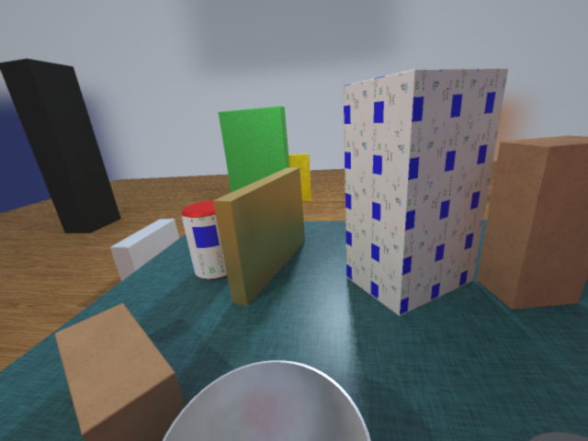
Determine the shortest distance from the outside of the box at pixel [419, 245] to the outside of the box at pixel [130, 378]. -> About 235 mm.
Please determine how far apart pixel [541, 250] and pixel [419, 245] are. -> About 125 mm.
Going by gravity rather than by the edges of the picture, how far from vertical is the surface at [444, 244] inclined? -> About 0 deg.
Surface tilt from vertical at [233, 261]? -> About 0 deg.
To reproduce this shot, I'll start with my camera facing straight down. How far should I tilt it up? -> About 70 deg.
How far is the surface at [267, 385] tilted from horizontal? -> About 66 deg.
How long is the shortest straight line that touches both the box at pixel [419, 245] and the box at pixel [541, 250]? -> About 4 mm.
